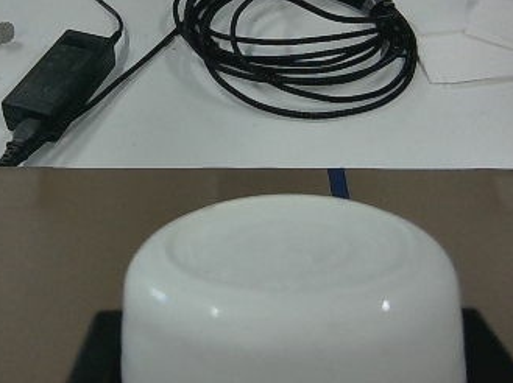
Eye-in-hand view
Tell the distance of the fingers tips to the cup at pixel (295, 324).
0.062 m.

